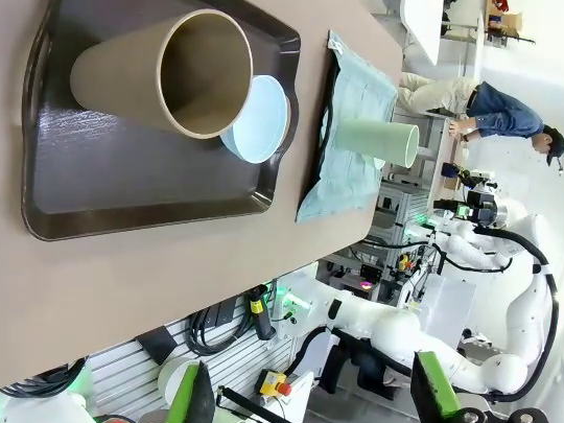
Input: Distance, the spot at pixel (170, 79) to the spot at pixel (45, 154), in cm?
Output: ~13.5 cm
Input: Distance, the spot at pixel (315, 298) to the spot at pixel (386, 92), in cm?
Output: ~59.7 cm
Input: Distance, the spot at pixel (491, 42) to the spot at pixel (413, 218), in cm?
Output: ~243.0 cm
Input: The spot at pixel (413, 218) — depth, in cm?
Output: ~254.3 cm
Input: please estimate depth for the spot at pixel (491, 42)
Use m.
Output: ~3.341 m
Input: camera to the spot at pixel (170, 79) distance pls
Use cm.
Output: ~31.6 cm
